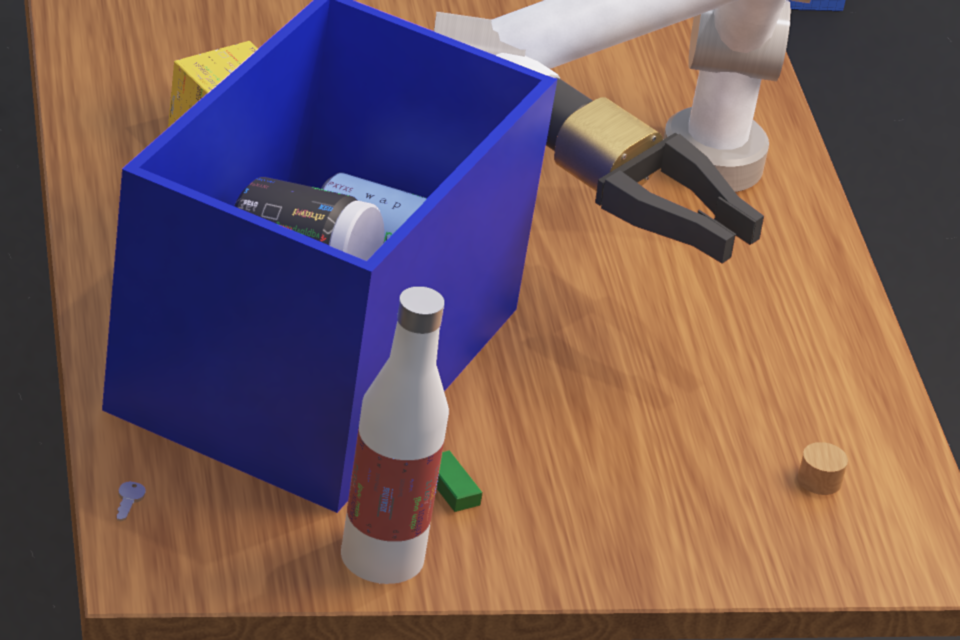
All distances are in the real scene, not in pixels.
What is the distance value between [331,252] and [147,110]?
543mm

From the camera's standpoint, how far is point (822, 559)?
242.6cm

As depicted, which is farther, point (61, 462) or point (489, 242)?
point (61, 462)

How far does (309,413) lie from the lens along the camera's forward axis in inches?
92.76

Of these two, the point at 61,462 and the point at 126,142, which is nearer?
the point at 126,142

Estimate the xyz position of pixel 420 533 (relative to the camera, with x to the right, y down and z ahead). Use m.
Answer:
(-0.042, 0.151, 2.325)

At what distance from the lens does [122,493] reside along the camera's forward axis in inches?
93.48

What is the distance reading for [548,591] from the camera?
2.36 m

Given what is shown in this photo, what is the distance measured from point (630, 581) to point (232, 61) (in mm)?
608

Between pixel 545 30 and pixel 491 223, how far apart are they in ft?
0.66

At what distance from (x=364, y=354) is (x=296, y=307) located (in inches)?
2.28

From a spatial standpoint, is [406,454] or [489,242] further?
[489,242]

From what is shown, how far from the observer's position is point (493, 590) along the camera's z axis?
2350 millimetres

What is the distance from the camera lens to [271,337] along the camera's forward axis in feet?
7.66

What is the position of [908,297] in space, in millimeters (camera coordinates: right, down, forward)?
(490, -26, 3775)

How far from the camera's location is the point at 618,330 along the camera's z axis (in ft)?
8.58

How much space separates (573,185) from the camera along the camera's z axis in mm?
2767
